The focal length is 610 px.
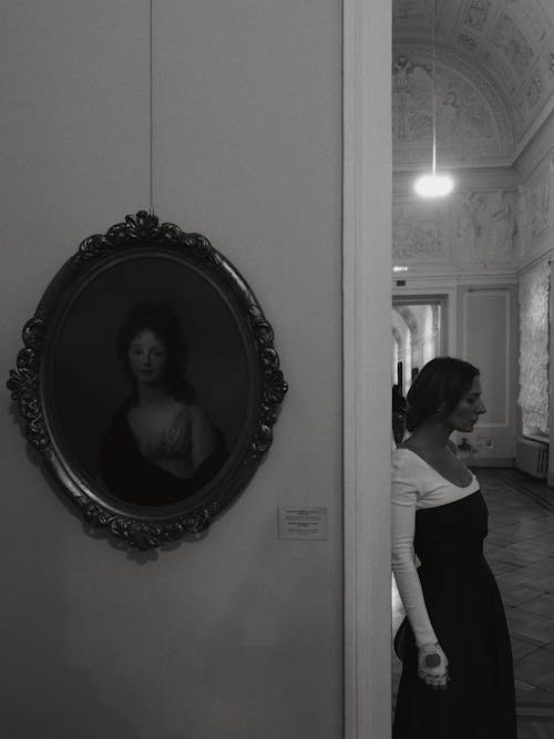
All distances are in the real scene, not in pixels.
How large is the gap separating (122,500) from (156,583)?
339mm

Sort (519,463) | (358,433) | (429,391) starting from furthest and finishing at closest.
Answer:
(519,463) > (429,391) > (358,433)

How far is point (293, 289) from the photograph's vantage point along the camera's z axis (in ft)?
7.14

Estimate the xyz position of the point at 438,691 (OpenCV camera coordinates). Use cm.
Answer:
(64, 128, 240)

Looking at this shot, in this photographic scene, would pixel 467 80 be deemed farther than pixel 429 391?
Yes

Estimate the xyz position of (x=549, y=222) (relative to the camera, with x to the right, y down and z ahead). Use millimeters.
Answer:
(5025, -2722, 11180)

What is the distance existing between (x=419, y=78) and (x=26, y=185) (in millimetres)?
13028

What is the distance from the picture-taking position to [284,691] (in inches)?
86.2

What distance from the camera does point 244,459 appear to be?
2137 mm

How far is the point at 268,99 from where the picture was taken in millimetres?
2178

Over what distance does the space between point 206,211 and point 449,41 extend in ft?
41.5

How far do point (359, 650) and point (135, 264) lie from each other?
5.23 ft

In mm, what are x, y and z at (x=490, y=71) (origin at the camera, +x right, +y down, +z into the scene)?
(4502, -6291, 12773)

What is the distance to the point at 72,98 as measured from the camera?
2289mm

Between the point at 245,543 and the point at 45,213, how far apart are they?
1.45 metres

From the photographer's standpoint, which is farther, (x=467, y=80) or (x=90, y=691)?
(x=467, y=80)

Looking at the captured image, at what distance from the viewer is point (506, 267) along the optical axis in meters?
13.0

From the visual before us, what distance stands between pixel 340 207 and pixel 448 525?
1.33m

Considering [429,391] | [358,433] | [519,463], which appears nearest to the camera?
[358,433]

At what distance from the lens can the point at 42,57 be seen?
7.54ft

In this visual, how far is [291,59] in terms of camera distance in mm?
2164

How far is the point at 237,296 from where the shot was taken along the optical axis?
2143 mm

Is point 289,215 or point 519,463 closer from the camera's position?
point 289,215
